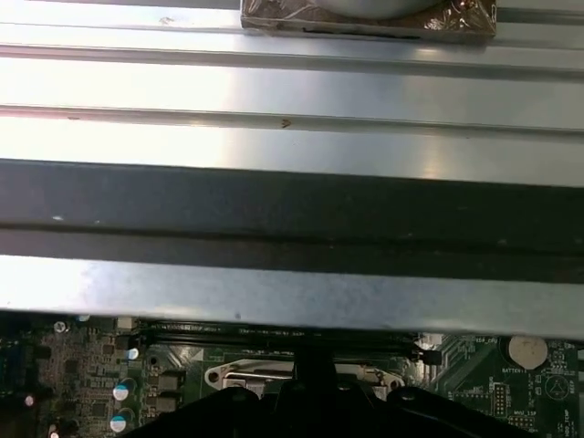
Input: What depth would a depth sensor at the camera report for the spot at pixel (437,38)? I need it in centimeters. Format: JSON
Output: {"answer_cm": 22.8}
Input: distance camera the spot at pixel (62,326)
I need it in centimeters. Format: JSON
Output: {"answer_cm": 18.8}
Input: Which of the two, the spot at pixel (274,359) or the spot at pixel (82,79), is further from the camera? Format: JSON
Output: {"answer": "spot at pixel (82,79)"}
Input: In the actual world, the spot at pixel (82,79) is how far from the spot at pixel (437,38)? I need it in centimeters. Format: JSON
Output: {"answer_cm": 22.7}
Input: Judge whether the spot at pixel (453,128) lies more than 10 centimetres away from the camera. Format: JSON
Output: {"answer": true}
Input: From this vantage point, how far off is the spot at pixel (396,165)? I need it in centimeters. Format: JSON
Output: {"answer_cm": 22.8}
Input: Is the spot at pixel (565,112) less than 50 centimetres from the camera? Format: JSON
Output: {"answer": true}
